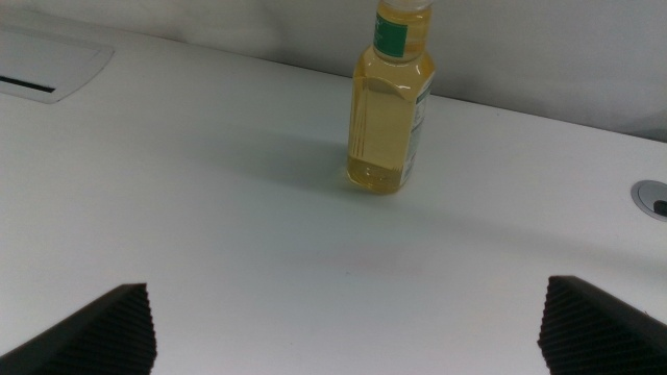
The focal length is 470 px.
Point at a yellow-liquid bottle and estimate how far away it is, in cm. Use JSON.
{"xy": [391, 109], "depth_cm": 38.5}
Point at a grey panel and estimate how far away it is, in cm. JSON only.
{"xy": [42, 63], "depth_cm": 58.2}
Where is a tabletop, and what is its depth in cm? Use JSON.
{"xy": [261, 259], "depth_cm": 40.6}
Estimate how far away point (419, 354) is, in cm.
35.4
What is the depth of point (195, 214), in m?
0.436
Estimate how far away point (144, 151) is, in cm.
48.8
